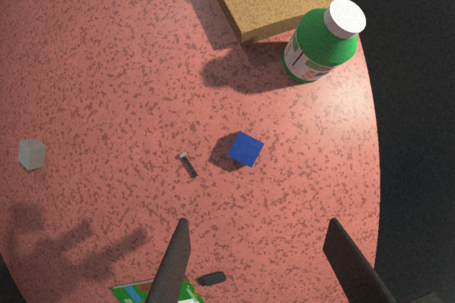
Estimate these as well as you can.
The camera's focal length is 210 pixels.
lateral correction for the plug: Left.
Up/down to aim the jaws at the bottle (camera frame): Up.
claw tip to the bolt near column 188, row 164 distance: 0.174 m.
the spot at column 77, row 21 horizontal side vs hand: Left.
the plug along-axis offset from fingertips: 0.133 m.
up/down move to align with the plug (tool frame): Down by 0.174 m.
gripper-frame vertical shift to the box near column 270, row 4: Up by 0.170 m.
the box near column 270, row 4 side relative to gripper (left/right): Right.
